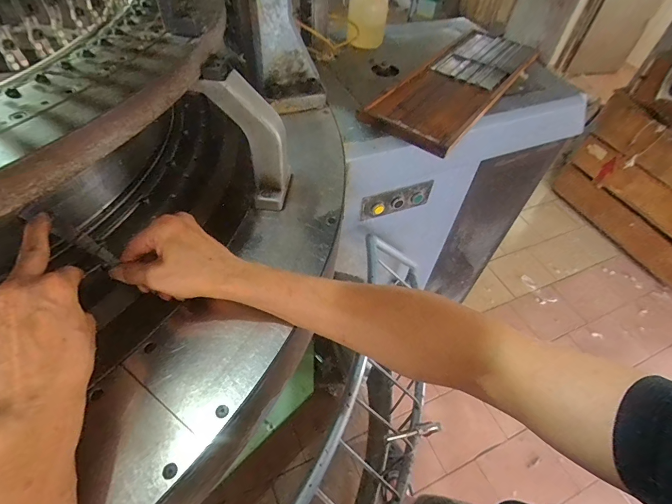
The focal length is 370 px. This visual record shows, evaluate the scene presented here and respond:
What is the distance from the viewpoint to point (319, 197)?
0.508m

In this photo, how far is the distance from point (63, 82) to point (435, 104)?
0.556 m

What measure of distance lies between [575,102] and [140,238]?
0.832 metres

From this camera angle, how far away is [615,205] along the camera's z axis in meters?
2.096

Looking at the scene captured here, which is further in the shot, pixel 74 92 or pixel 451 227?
pixel 451 227

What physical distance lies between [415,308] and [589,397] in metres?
0.145

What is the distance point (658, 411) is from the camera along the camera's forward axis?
23.6cm

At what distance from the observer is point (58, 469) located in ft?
0.809

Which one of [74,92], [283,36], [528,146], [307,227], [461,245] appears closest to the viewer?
[74,92]

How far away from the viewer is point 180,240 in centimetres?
34.8

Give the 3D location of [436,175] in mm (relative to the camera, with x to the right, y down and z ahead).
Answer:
(215, -163, 781)

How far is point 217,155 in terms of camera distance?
0.539m

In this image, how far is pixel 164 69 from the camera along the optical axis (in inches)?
12.45

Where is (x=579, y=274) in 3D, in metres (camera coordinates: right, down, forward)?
(1.361, 0.124, 2.048)

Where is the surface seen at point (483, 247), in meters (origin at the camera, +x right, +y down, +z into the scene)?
(0.458, -0.014, 1.132)

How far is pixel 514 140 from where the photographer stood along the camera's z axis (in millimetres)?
790

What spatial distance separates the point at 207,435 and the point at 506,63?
0.894 meters

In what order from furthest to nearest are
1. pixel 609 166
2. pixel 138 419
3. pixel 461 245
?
1. pixel 609 166
2. pixel 461 245
3. pixel 138 419

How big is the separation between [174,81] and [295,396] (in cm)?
110.3

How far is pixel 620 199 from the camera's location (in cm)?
206.2

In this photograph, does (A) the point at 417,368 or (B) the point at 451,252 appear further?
(B) the point at 451,252

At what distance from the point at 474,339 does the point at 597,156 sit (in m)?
2.362

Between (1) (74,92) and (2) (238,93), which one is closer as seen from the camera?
(1) (74,92)
